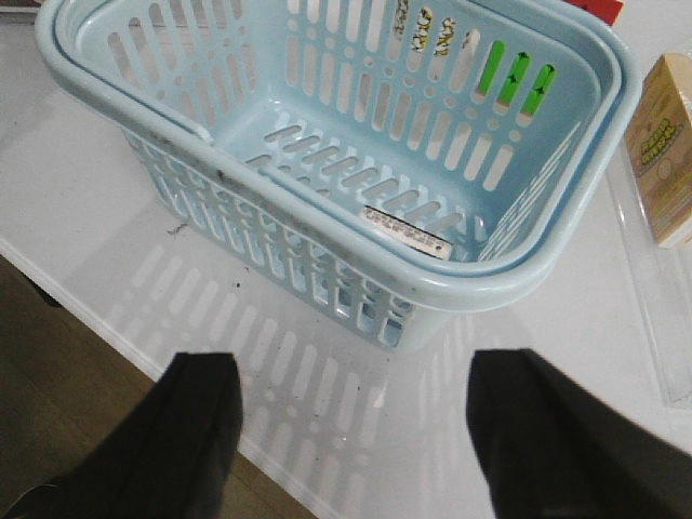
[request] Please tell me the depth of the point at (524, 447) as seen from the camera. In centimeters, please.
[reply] Approx. 8.4 cm.
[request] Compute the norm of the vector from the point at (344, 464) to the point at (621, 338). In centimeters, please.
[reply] Approx. 24.3 cm.
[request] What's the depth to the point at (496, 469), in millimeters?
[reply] Approx. 94 mm.
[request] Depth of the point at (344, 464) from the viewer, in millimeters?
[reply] Approx. 369 mm.
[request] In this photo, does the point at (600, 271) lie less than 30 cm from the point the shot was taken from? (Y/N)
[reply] N.
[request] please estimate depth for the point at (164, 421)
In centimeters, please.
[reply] Approx. 9.0 cm.
